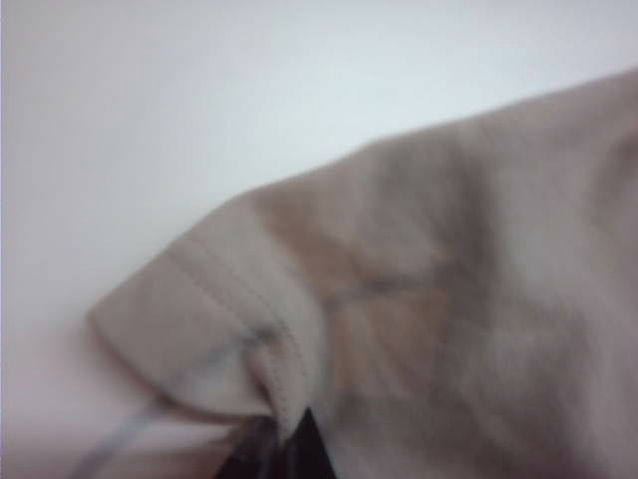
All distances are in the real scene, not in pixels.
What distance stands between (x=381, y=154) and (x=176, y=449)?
8.4cm

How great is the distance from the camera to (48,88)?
0.349 ft

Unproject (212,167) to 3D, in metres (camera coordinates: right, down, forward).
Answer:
(-0.028, -0.018, 0.112)

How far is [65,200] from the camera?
4.16 inches

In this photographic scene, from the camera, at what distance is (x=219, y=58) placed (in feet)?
0.373

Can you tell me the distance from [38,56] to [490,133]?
11.1 centimetres

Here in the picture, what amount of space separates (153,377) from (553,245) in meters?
0.098

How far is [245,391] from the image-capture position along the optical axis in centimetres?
9.9

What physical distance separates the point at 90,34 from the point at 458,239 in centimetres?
10.1

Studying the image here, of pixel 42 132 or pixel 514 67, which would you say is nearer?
pixel 42 132

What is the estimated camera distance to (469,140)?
0.115m

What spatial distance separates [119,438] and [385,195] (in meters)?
0.082

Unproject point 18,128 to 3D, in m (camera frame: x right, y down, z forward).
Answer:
(-0.071, -0.026, 0.105)

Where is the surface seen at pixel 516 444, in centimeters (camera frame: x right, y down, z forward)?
(4.4, 4.7, 10.6)

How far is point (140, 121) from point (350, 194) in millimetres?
54

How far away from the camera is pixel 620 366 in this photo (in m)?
0.112

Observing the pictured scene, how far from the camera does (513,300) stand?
10.7 centimetres

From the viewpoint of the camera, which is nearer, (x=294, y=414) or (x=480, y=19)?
(x=294, y=414)

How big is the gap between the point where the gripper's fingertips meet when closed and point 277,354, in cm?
1.4

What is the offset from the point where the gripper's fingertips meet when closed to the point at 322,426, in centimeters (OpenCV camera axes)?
(0.8, 0.4, 0.8)

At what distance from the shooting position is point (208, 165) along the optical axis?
0.111 m

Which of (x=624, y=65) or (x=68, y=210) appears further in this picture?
(x=624, y=65)

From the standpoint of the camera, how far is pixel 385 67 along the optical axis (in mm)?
122

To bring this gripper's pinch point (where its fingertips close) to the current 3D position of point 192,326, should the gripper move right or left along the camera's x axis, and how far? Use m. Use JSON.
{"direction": "left", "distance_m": 0.020}
